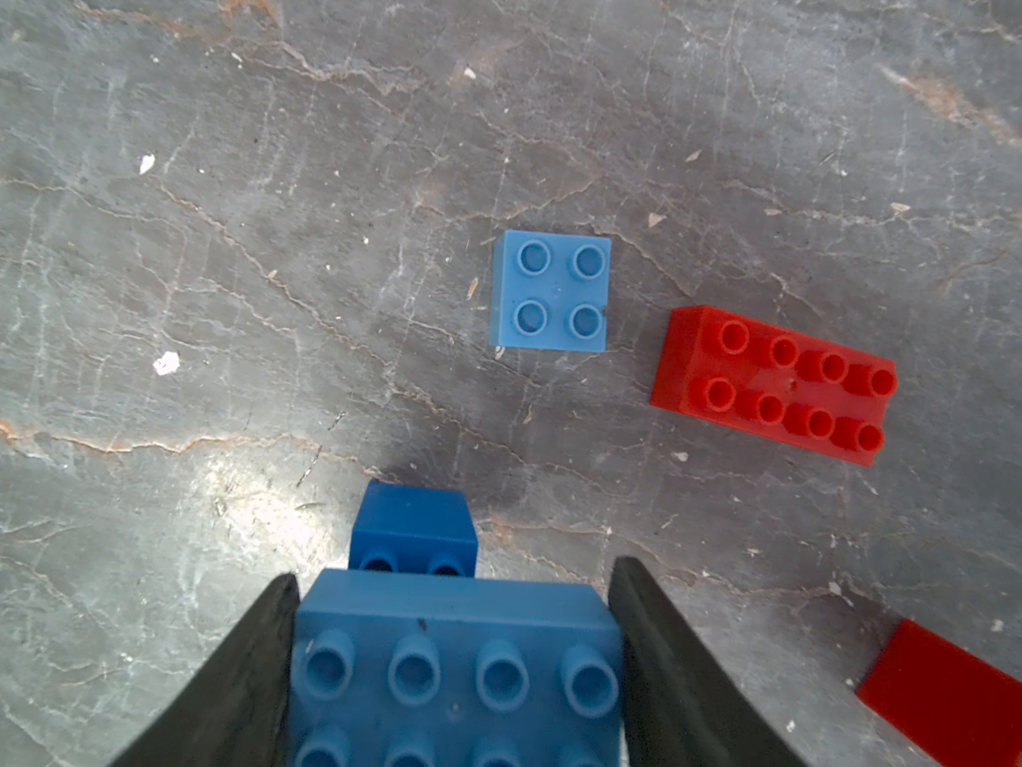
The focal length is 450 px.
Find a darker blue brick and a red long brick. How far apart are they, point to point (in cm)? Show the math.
Darker blue brick: at (413, 521), depth ~ 12.1 cm
Red long brick: at (774, 384), depth ~ 13.8 cm
Gap across the image ~ 11.4 cm
Depth gap = 13.8 - 12.1 = 1.7 cm
Distance = sqrt(gap across the image**2 + depth gap**2) = sqrt(11.4**2 + 1.7**2) = 11.5 cm
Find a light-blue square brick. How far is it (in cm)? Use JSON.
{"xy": [553, 289], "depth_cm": 13.2}
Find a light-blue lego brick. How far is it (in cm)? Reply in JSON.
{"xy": [458, 665], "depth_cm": 8.0}
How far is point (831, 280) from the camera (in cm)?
15.8
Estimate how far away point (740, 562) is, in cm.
15.7
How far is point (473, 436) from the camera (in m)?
0.150
